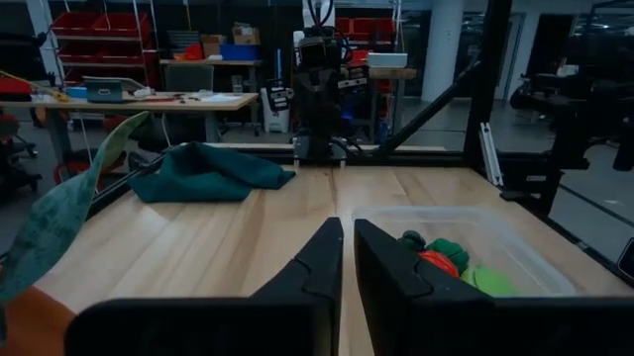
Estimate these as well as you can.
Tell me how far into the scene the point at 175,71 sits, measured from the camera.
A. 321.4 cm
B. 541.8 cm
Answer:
A
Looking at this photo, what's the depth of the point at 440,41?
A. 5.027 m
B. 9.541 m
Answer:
A
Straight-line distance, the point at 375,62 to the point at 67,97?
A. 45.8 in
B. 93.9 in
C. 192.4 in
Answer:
B
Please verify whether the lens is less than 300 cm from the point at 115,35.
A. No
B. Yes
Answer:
A
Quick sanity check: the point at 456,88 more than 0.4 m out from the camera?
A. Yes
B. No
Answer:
A
